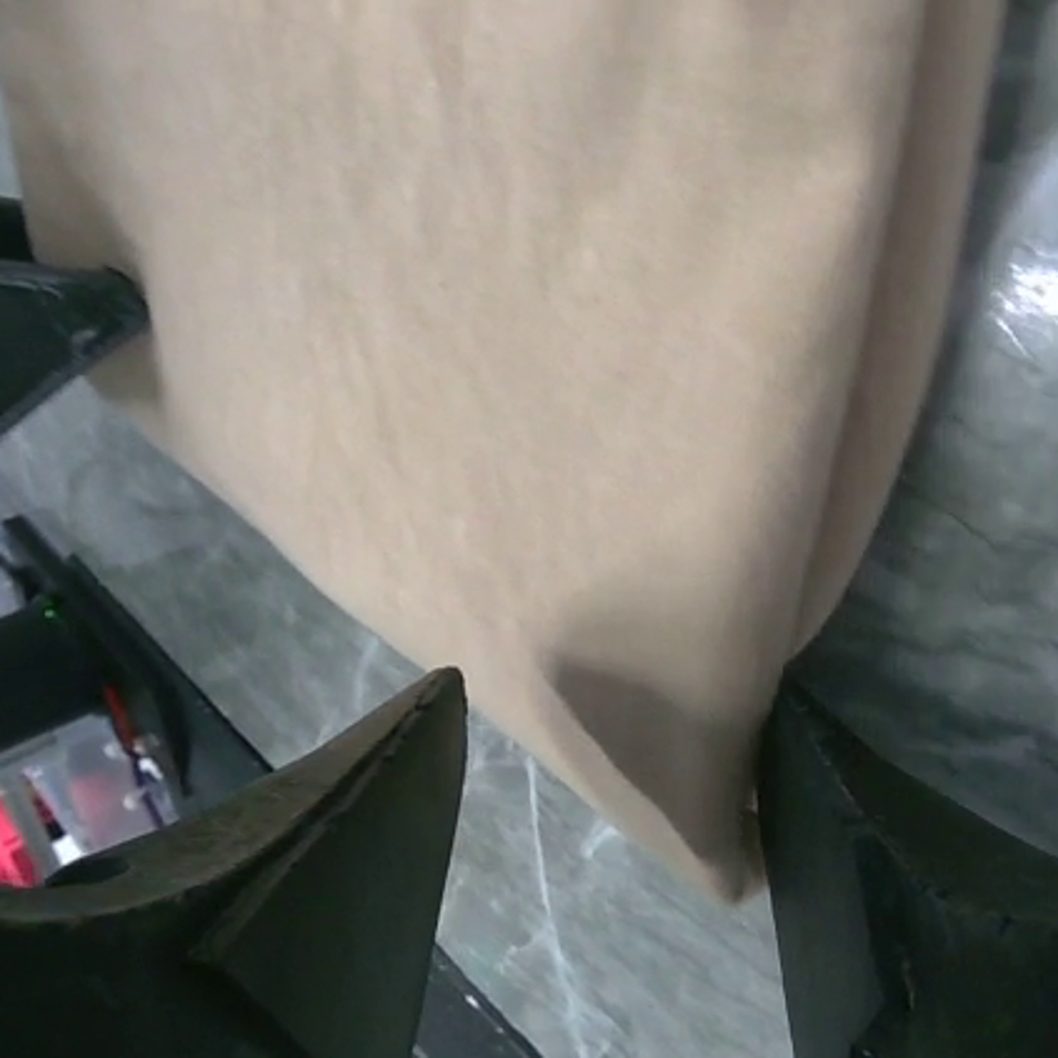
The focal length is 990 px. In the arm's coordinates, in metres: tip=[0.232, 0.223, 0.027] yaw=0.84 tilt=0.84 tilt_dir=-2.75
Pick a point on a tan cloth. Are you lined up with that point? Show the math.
Tan cloth: at (549, 276)
Spot straight below the gripper: (607, 692)
Error right in the picture ≈ -0.013 m
Error up in the picture ≈ 0.059 m
Picture right, in the arm's axes = (cos(yaw), sin(yaw)) = (cos(0.84), sin(0.84)) = (0.667, 0.745)
Picture up, in the arm's axes = (-sin(yaw), cos(yaw)) = (-0.745, 0.667)
Move = error right × picture right + error up × picture up = -0.013 × (0.667, 0.745) + 0.059 × (-0.745, 0.667) = (-0.053, 0.030) m
New position = tip + move = (0.232, 0.223) + (-0.053, 0.030) = (0.179, 0.253) m
Distance to move = √((-0.053)² + 0.030²) = 0.061 m
Lined up (within 0.02 m)? 0.061 ≥ 0.02, so no
